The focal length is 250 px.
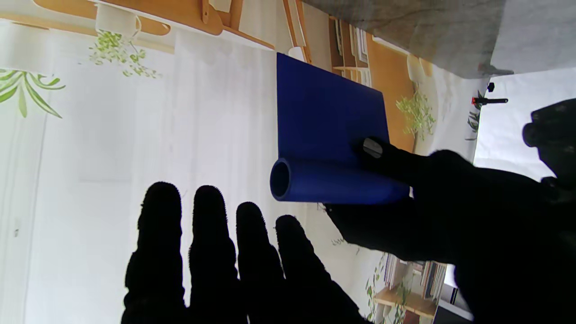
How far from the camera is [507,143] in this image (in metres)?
1.324

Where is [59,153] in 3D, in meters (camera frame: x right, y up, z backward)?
(-0.247, 0.012, -0.270)

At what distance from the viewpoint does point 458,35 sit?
514 millimetres

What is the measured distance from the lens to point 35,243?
25.4cm

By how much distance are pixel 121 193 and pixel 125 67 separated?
15.9 cm

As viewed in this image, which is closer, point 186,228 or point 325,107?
point 325,107

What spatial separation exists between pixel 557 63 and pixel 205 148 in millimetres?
824

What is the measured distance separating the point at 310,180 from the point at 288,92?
0.064m

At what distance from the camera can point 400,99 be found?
0.589 metres

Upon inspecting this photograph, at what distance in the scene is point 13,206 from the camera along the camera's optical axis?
0.248m

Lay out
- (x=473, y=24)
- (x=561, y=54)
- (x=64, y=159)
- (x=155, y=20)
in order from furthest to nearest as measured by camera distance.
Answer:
1. (x=561, y=54)
2. (x=473, y=24)
3. (x=155, y=20)
4. (x=64, y=159)

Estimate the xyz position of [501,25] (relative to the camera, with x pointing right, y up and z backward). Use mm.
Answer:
(413, 260, -454)

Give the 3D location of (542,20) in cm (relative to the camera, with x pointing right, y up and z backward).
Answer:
(45.5, 25.0, -41.7)

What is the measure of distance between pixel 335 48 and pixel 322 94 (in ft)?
1.237

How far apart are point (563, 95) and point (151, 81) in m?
1.762

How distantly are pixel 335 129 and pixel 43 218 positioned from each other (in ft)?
1.036

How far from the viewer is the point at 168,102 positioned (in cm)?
32.9

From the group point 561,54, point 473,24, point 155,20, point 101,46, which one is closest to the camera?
point 101,46

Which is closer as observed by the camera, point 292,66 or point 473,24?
point 292,66

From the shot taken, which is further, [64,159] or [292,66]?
[64,159]

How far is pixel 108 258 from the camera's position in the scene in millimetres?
282

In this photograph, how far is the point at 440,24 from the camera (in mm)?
480

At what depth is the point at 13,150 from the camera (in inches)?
9.97
